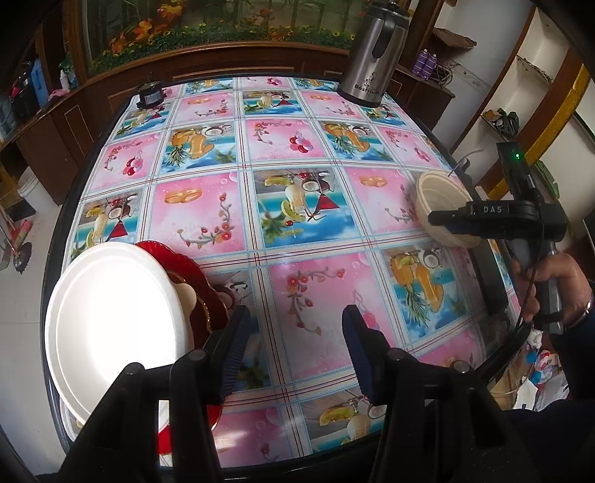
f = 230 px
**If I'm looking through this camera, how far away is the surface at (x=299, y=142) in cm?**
36.9 cm.

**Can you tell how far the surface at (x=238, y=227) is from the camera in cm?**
27.2 cm.

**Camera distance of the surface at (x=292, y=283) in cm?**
25.0 cm.

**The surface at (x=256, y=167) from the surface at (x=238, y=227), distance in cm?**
10.8 cm.

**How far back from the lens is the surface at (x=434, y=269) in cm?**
29.3 cm.

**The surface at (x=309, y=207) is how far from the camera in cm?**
30.4 cm.

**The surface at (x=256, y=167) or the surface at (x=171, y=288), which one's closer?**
The surface at (x=171, y=288).

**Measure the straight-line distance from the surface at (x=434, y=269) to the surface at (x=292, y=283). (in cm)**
21.2 cm.

